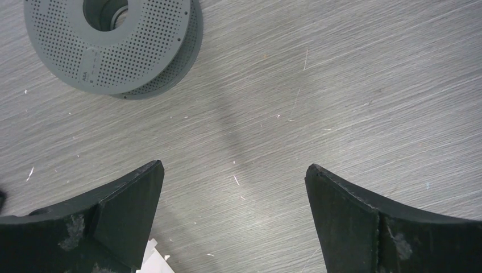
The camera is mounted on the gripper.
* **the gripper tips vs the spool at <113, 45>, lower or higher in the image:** lower
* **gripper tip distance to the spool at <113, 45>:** 22.7 cm
